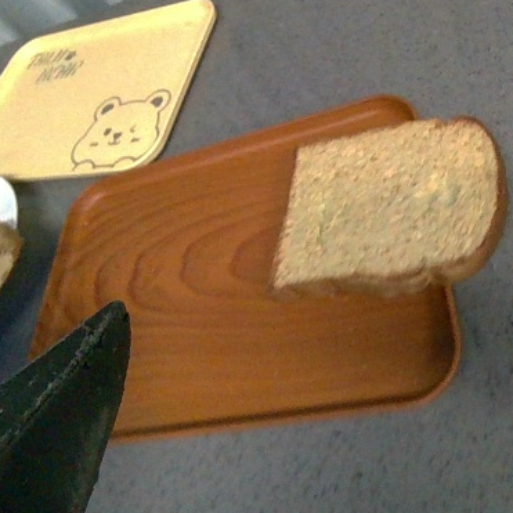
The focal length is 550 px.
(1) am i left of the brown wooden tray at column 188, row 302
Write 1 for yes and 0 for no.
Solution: 0
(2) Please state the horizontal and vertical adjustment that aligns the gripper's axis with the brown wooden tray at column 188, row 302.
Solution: left: 9.5 cm and down: 18.5 cm
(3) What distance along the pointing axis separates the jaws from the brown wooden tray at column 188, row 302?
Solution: approximately 21.7 cm
